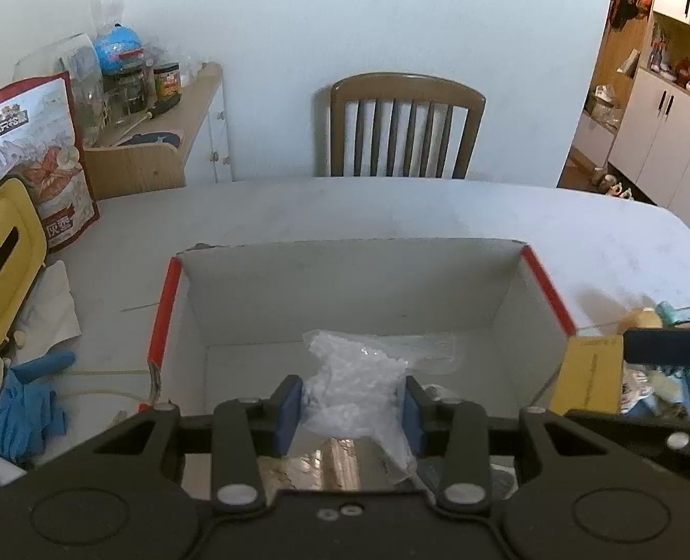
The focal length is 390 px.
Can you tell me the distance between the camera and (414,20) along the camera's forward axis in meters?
0.917

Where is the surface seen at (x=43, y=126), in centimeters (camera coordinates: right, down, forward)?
(-35.8, -18.5, 32.6)

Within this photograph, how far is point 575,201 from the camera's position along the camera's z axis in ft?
1.868

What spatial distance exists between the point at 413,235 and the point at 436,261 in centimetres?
17.7

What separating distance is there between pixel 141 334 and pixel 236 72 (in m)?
0.902

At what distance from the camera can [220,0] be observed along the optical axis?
0.795 m

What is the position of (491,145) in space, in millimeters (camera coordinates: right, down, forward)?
(516, -484, 1245)

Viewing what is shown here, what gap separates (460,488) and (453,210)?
488 millimetres

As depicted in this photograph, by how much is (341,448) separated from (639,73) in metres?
2.870

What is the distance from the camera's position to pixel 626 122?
1960 millimetres

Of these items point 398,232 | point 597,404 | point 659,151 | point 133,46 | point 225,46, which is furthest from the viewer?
point 659,151

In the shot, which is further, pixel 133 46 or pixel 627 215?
pixel 133 46

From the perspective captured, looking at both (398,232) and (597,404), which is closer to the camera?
(597,404)

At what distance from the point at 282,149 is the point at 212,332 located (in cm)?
95.7

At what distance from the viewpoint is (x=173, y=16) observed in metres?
0.794

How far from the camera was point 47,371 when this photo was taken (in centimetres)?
27.6

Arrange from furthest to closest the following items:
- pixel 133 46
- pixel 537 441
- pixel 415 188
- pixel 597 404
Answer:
1. pixel 133 46
2. pixel 415 188
3. pixel 597 404
4. pixel 537 441

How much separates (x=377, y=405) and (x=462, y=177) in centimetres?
112.3

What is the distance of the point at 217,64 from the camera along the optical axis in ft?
3.012

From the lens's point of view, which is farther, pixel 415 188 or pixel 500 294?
pixel 415 188

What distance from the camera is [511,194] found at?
21.97 inches

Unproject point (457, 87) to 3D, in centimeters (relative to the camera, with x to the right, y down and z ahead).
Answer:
(30.8, -53.9, 94.8)

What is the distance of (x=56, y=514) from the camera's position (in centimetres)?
4.1
